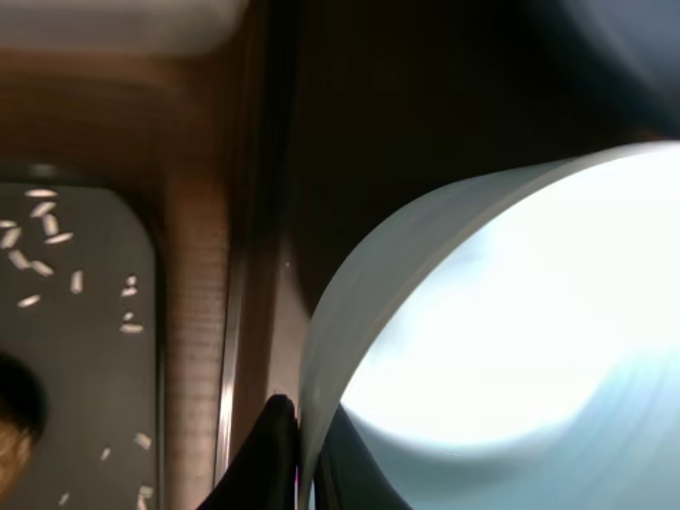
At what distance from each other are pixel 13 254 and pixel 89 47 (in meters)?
0.065

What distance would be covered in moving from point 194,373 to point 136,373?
0.061 feet

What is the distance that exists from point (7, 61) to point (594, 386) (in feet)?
0.628

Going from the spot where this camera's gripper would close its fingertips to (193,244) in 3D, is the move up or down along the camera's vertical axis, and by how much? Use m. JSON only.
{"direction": "up", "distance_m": 0.037}

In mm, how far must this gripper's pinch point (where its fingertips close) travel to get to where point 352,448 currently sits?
28

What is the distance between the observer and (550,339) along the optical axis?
13.8 centimetres

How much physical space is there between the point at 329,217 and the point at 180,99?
0.056 m

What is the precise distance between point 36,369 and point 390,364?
0.111 metres

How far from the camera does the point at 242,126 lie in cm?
13.5

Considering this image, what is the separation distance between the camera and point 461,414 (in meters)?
0.138

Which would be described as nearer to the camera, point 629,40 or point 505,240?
point 505,240

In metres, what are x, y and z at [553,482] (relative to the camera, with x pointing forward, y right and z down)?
(0.136, 0.061, 0.065)

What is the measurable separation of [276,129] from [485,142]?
0.066 metres

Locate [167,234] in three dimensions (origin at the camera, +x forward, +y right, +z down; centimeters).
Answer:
(13.8, -5.3, -0.6)

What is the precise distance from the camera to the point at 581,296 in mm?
134

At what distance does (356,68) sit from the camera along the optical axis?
0.138 meters

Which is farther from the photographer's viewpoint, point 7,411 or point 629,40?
point 629,40

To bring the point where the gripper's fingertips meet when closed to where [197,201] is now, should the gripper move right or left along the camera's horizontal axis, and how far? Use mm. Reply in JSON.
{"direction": "left", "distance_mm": 35}

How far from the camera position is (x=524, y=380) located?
0.459 ft

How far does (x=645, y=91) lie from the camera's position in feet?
0.508

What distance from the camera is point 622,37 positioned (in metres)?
0.149

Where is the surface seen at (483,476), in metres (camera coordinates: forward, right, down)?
(0.139, 0.042, 0.065)

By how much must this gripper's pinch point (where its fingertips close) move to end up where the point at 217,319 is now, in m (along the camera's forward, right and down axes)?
(0.052, -0.031, -0.013)

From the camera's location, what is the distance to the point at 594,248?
124 mm
